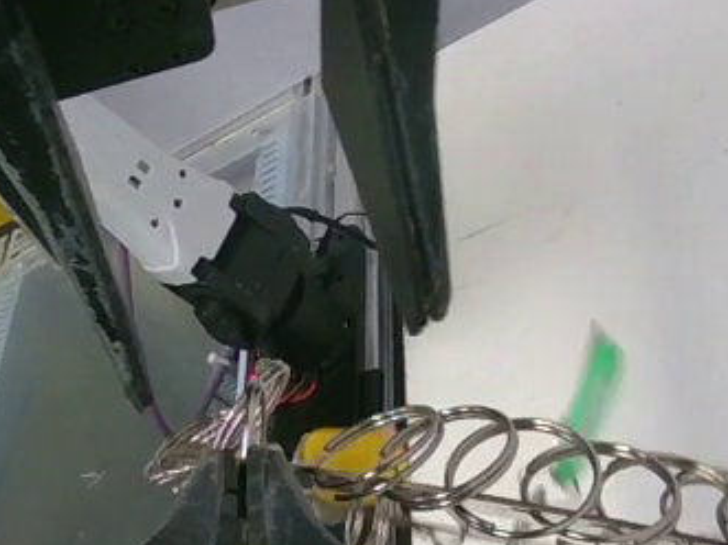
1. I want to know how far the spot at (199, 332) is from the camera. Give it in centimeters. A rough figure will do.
Approx. 78 centimeters.
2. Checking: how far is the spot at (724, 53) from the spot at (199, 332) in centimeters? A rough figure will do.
Approx. 43 centimeters.
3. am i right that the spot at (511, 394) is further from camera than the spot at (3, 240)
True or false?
False.
